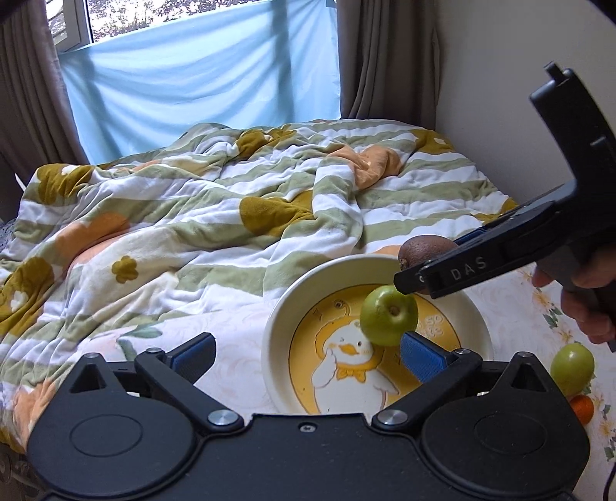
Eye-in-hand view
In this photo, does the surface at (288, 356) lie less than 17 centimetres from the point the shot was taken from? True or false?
False

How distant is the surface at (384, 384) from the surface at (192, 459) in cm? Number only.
20.8

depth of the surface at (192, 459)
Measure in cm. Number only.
4.6

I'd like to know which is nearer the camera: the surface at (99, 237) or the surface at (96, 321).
surface at (96, 321)

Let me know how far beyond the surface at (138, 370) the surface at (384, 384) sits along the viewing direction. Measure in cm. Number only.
14.4

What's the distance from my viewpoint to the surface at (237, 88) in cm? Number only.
110.9

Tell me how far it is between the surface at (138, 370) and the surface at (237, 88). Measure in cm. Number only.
137.0

